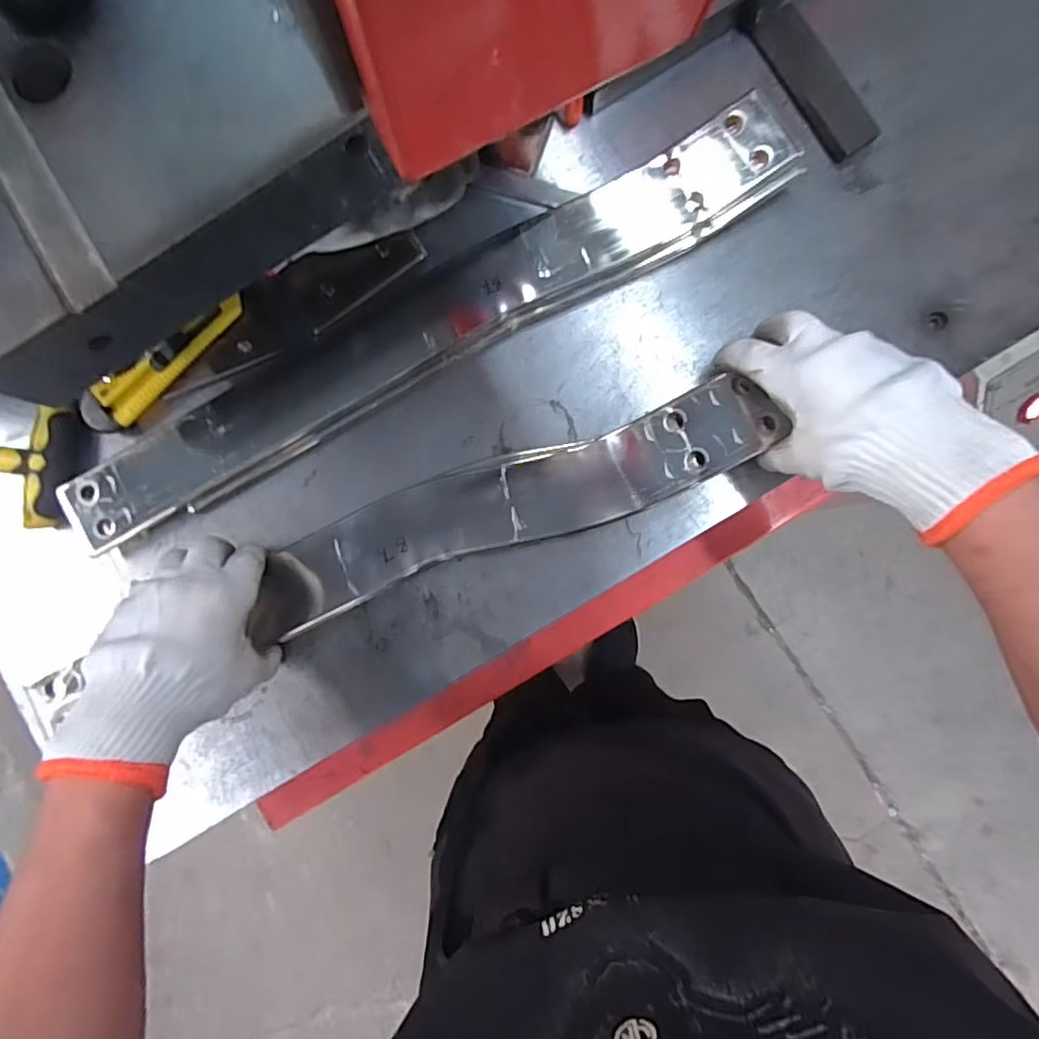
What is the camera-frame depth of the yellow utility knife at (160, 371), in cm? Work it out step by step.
Opposite edges: (80, 416), (242, 313)
Actual span parallel to the image plane ≈ 14.3 cm
Span in pixels = √((242 − 80)² + (416 − 313)²) = 192 px
Focal length ≈ 590 px
Depth = focal length × actual span / span in pixels = 590 × 14.3 / 192 = 43.9 cm
